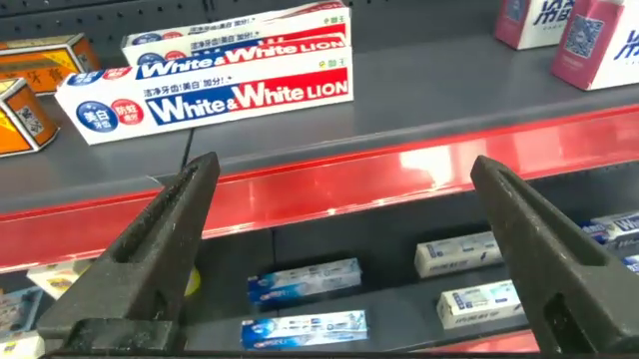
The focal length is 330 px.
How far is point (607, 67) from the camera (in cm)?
23.1
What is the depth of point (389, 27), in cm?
38.7
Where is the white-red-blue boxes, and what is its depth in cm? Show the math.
Location: (206, 100)
Endpoints: (66, 112), (352, 66)
Size in the image = √((352 − 66)² + (112 − 66)²) = 290 px
Actual size ≈ 21.0 cm
Distance = focal length × actual size / size in the image = 330 × 21.0 / 290 = 23.9 cm
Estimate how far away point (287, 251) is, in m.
0.68
